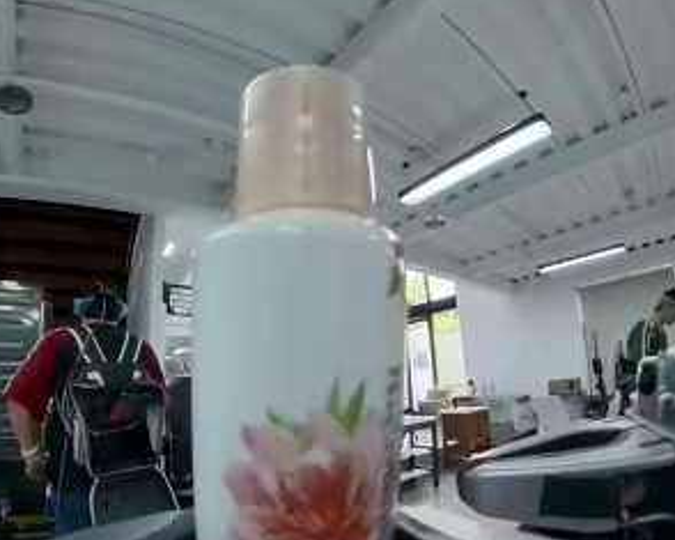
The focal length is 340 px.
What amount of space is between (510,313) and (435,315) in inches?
54.67

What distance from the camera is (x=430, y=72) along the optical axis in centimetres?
210.8

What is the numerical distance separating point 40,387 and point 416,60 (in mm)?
2517

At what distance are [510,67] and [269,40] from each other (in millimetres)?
1463

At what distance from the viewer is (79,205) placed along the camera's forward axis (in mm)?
2562

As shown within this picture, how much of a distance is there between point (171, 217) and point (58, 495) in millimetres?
2451

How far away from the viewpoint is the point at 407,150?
9.425 feet

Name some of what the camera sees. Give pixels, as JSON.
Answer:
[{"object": "white bottle", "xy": [295, 442]}]

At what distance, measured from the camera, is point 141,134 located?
222.6 centimetres

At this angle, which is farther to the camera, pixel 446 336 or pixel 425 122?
pixel 446 336

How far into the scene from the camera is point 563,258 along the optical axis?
15.280ft

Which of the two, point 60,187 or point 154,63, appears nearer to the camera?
point 154,63

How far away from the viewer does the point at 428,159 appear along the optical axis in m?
2.998

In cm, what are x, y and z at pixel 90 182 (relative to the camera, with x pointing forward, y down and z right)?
(228.8, -74.4, -184.1)

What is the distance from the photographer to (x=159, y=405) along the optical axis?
3.876ft

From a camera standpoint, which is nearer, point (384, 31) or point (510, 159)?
point (384, 31)

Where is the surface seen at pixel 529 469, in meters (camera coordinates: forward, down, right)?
(0.131, 0.084, 0.089)

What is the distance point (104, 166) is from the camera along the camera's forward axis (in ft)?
7.714
